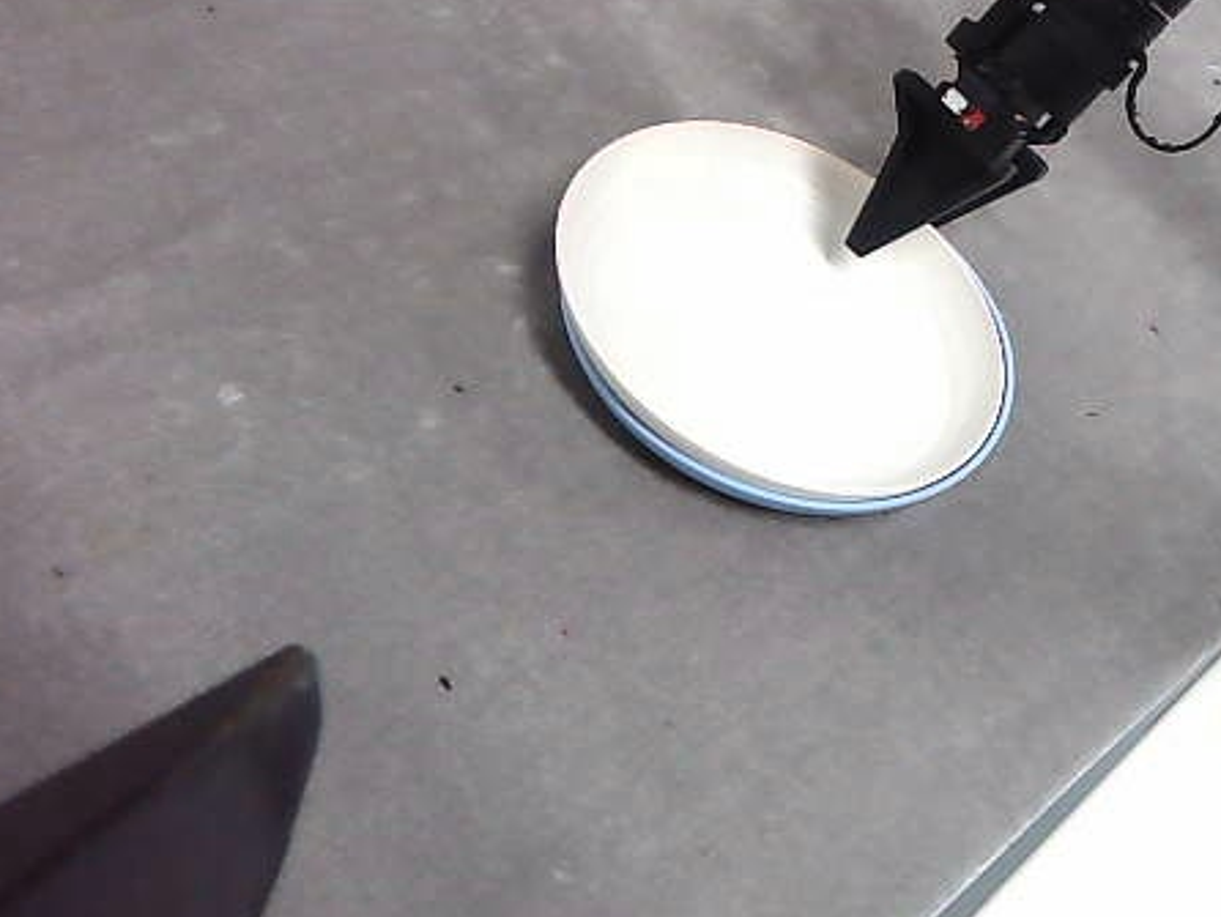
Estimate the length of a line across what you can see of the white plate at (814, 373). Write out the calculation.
True span ≈ 20.2 cm
Edge pixels: (584, 165), (964, 466)
Span in pixels = √((964 - 584)² + (466 - 165)²) = 485 px
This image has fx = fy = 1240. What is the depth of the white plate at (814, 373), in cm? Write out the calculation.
Depth = focal length × true span / span in pixels = 1240 × 20.2 / 485 = 51.6 cm
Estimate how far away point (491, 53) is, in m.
0.618
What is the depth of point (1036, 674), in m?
0.478
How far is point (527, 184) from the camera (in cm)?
56.7
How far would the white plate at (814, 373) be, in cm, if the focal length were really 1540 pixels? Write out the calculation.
Depth = focal length × true span / span in pixels = 1540 × 20.2 / 485 = 64.1 cm
